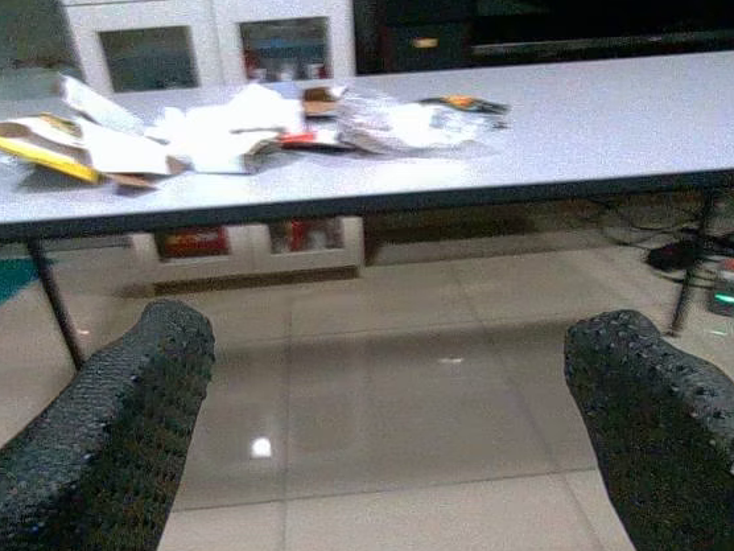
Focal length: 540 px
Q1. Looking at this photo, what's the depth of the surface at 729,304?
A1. 1.466 metres.

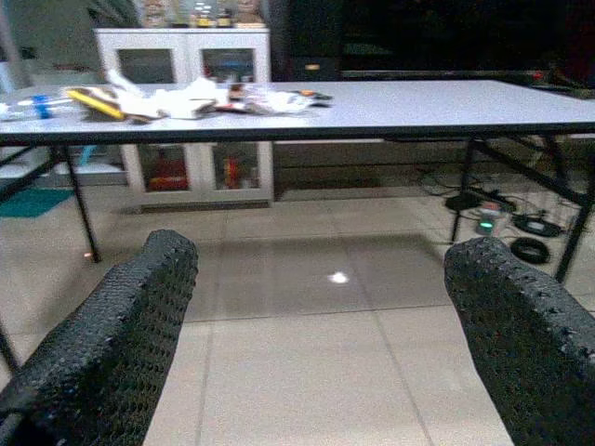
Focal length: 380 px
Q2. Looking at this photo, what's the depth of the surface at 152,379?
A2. 0.074 metres.

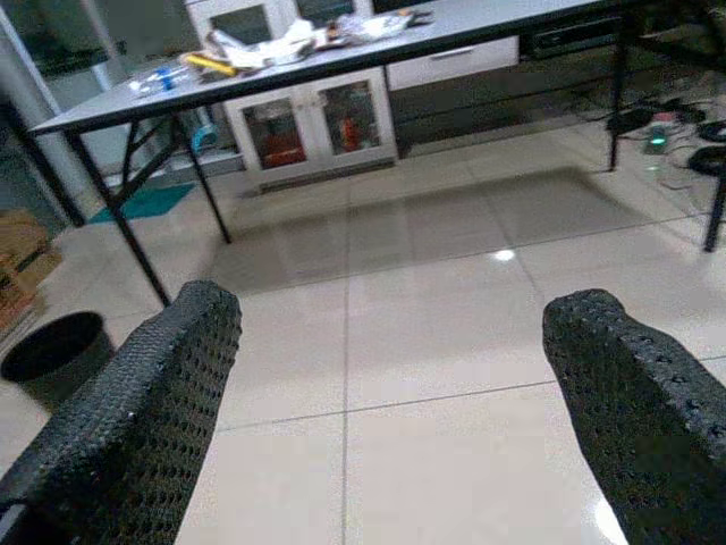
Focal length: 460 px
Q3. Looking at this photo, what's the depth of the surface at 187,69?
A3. 1.124 metres.

